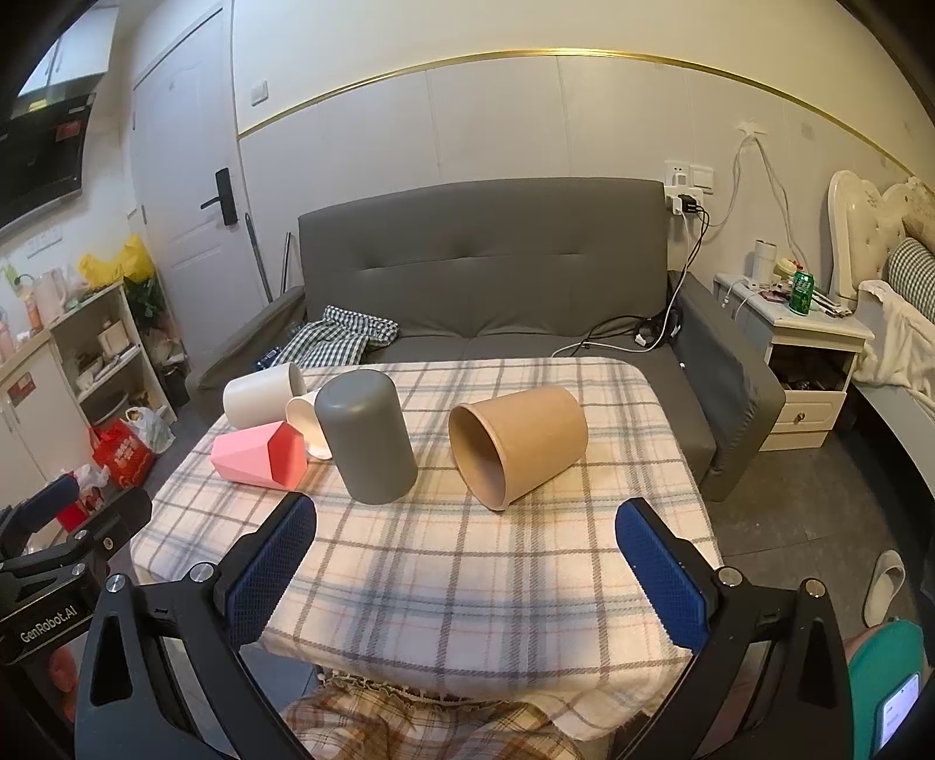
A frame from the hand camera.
Query: Which is farther out, the plain white cup located at 300,410 or the brown paper cup located at 514,442?
Result: plain white cup
Query: I need the width of the brown paper cup located at 514,442. Answer in centimetres. Roughly is fine.
Result: 7
